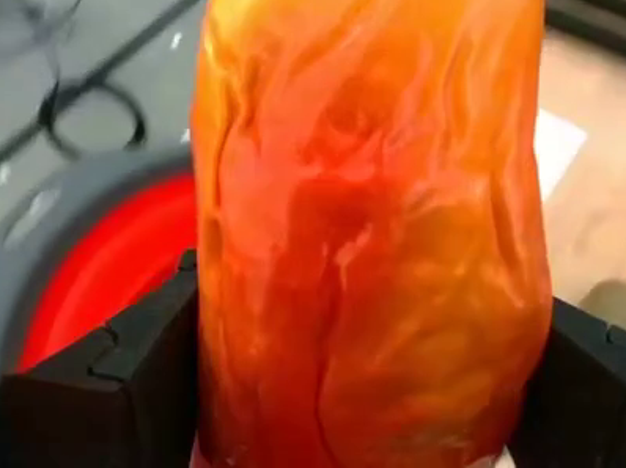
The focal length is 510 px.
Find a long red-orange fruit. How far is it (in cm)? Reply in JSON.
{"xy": [375, 186], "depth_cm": 6.5}
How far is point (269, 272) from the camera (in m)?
0.066
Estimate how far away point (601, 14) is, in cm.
54.1
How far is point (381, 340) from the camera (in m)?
0.065
